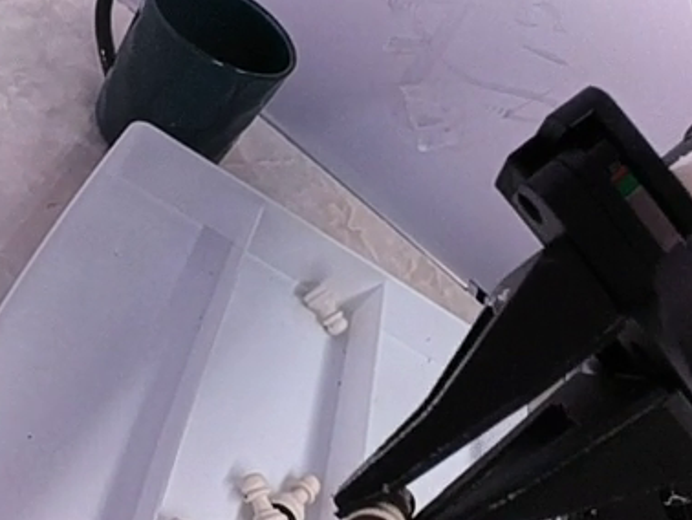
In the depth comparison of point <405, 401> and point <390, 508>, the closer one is point <390, 508>.
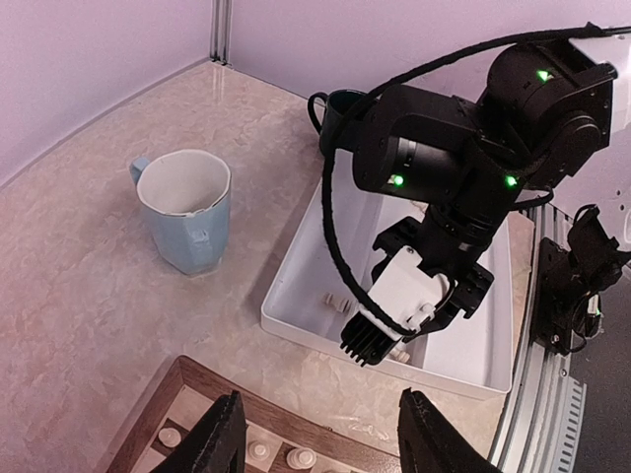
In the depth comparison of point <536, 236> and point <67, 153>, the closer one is point <67, 153>.
